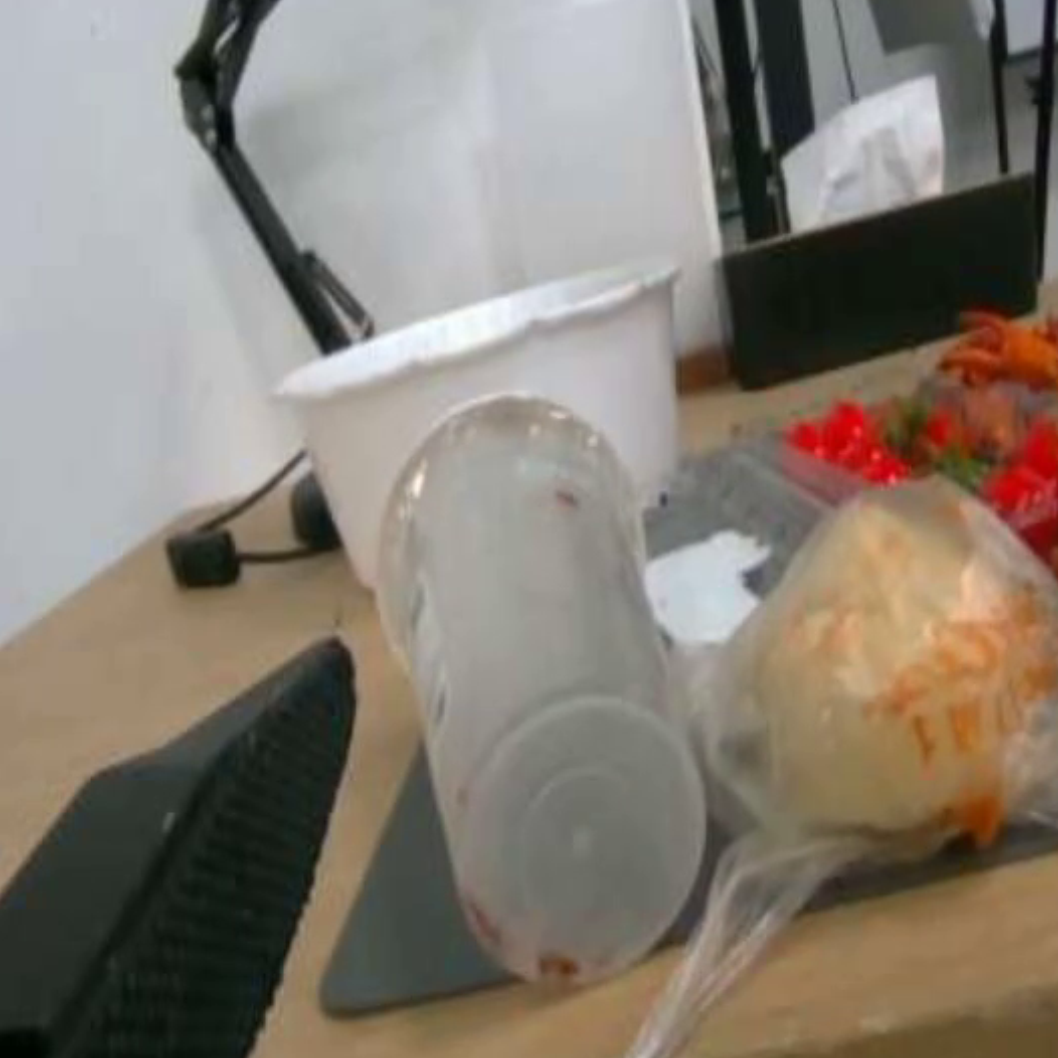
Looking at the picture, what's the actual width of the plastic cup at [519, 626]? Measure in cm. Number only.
5.9
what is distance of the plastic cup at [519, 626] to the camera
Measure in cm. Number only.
22.7
